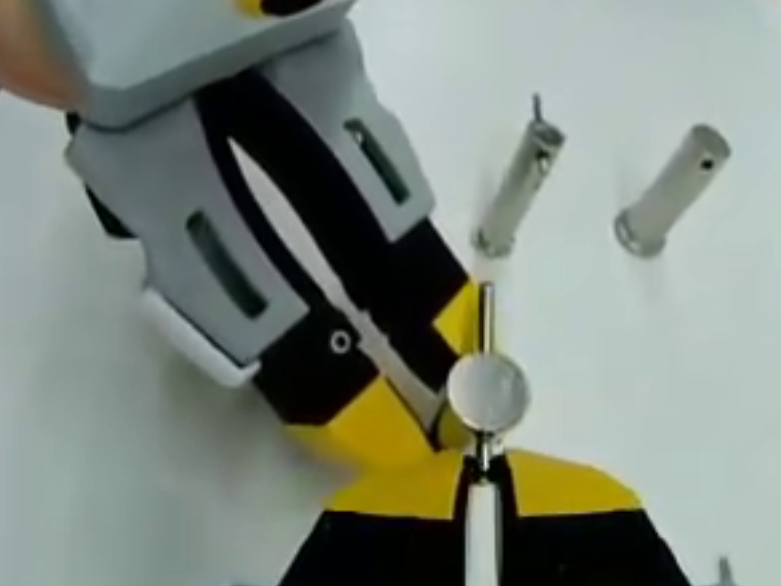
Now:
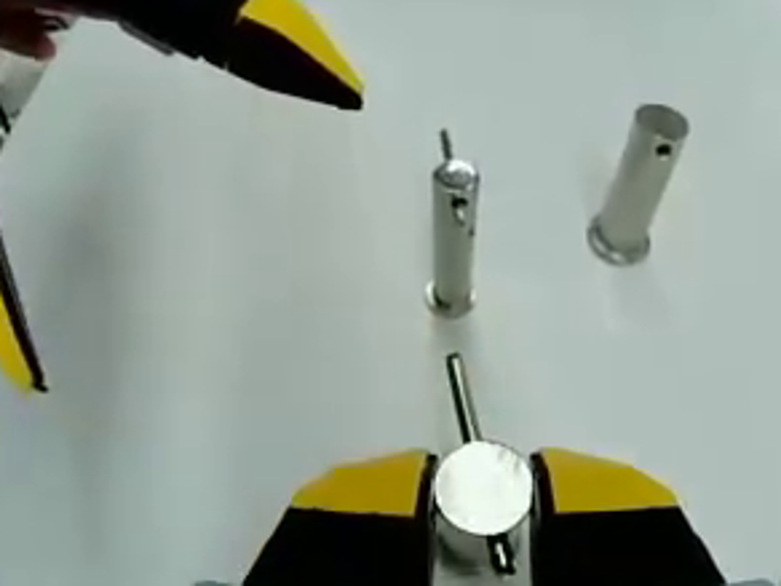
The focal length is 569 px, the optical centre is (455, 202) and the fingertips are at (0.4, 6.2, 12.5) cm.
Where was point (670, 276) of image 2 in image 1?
[675, 281]
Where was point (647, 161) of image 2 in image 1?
[690, 171]
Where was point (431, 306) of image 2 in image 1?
[474, 242]
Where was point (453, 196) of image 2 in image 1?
[540, 149]
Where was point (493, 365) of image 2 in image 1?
[513, 309]
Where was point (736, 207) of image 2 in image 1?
[743, 238]
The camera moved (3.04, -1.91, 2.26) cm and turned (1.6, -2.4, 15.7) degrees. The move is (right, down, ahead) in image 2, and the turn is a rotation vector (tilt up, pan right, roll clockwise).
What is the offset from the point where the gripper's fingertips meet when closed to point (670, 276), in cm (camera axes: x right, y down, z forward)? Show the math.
Same point in image 1: (675, 281)
Lens distortion: too large to triangulate
Depth: about 21.5 cm
Right of the camera: about 8.6 cm
Down from the camera: about 3.0 cm
From the fingertips = (right, down, depth) - fingertips = (8.6, 3.0, 21.5) - (0.4, 6.2, 12.5) = (8.2, -3.2, 9.0) cm
Is that point where the fingertips would close? no
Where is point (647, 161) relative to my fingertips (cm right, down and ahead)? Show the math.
Same point in image 1: (690, 171)
Lens distortion: too large to triangulate
Depth: about 18.6 cm
Right of the camera: about 6.5 cm
Down from the camera: about -1.4 cm
From the fingertips = (right, down, depth) - fingertips = (6.5, -1.4, 18.6) - (0.4, 6.2, 12.5) = (6.1, -7.6, 6.1) cm
Is that point where the fingertips would close? no
